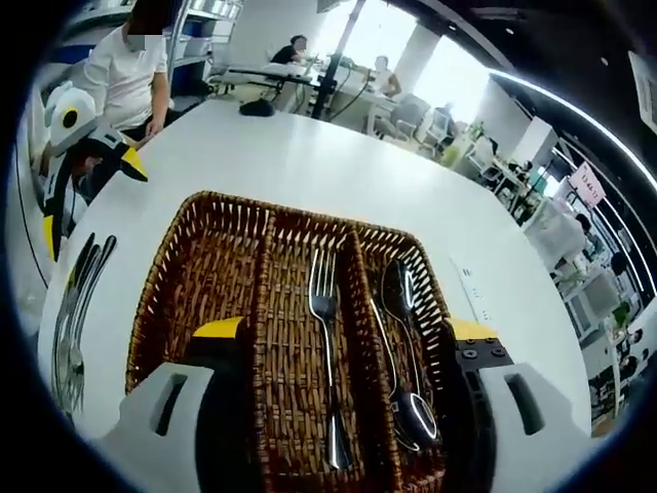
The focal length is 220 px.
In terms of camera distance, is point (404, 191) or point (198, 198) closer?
point (198, 198)

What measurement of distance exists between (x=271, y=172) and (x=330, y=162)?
12.9 cm

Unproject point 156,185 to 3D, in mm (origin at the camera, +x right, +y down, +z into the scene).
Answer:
(-256, -59, 216)

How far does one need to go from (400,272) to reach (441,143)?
3741 mm

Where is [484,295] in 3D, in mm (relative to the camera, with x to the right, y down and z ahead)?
(240, 113, 296)

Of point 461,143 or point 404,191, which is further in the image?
point 461,143

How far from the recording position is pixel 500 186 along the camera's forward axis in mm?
2928

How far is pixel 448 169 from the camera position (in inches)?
29.01

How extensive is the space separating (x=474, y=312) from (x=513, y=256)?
347 millimetres

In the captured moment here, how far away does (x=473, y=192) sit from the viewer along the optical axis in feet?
2.235

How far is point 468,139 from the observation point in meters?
2.879

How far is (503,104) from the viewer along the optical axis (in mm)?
3375

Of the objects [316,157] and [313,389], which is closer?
[313,389]

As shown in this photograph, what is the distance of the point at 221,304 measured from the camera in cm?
15.8

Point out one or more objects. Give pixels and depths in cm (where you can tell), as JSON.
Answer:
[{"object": "fork", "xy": [326, 339], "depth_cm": 16.8}, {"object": "brown wicker basket", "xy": [169, 282], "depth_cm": 13.6}, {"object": "loose utensils", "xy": [74, 308]}]

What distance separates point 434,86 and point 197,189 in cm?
464.6

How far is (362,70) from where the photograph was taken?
2105 mm

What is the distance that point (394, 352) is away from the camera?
179 millimetres
